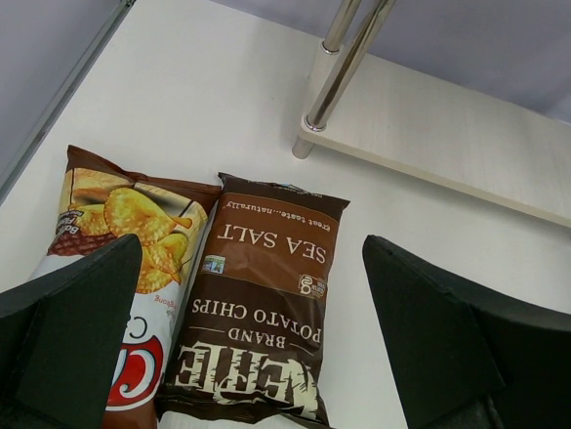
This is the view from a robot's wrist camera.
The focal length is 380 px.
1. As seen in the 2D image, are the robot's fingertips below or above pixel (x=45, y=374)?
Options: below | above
above
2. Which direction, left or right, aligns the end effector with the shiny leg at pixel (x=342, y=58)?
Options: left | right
right
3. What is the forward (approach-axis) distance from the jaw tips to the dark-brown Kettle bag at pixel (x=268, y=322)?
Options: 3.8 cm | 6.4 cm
6.4 cm
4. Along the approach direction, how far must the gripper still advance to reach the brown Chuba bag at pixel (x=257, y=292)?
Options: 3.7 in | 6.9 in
3.7 in
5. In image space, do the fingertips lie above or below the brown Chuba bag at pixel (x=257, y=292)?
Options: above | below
above
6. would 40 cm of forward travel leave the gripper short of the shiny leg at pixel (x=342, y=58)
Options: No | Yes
No
